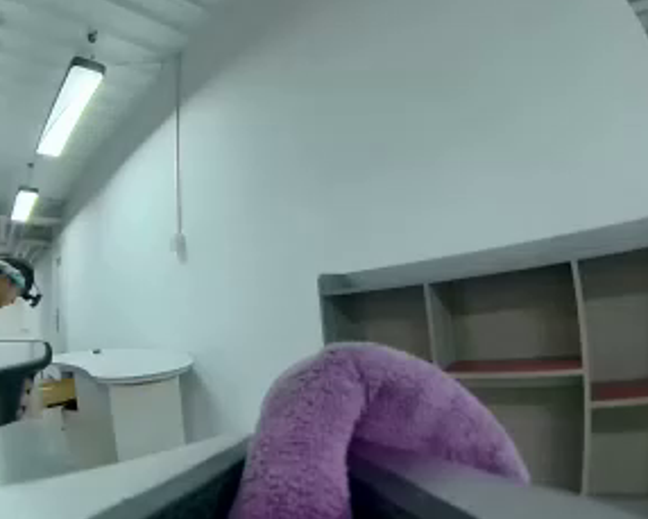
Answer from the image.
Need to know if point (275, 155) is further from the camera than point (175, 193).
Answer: no
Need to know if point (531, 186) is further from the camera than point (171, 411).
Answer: no
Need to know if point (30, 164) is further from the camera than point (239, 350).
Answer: yes
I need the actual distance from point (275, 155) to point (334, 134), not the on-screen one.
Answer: 0.28 metres
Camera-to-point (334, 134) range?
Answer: 1.10 metres
